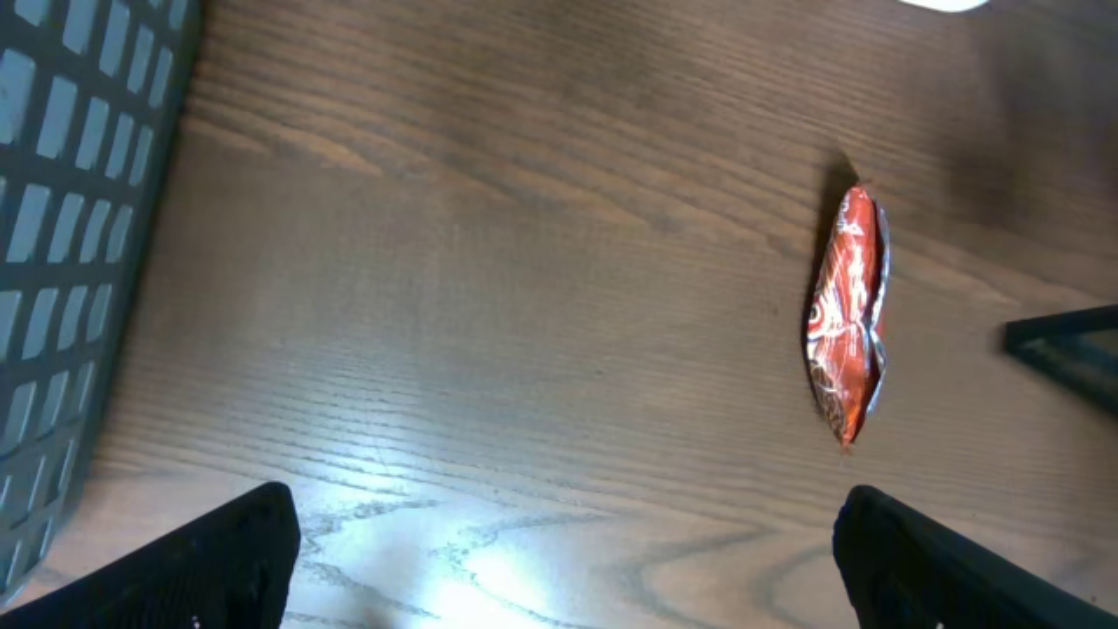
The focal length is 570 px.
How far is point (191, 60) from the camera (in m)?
0.30
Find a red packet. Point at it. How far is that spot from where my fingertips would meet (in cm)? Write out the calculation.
Where the fingertips would meet: at (556, 516), depth ≈ 9.5 cm
Red packet: at (844, 317), depth ≈ 36.3 cm
Ahead = object depth − fingertip depth = 36.3 − 9.5 = 26.8 cm
Right of the fingertips ≈ 18.3 cm
Down from the fingertips ≈ -3.3 cm
Distance = √(ahead² + right² + down²) = √(26.8² + 18.3² + (-3.3)²) = 32.6 cm
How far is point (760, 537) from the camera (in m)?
0.38
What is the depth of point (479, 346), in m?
0.34
